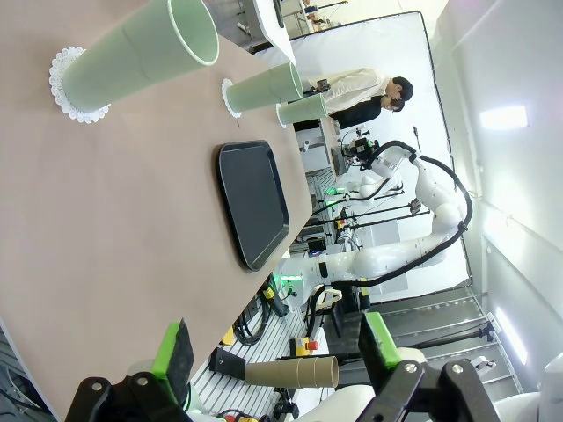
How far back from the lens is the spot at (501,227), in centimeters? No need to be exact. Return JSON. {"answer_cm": 313}
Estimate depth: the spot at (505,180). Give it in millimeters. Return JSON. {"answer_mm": 2855}
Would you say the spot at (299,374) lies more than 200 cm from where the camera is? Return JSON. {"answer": false}
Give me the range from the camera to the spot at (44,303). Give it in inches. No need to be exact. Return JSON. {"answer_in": 9}
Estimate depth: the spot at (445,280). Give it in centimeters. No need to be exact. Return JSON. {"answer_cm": 426}
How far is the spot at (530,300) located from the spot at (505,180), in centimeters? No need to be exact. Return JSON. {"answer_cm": 133}
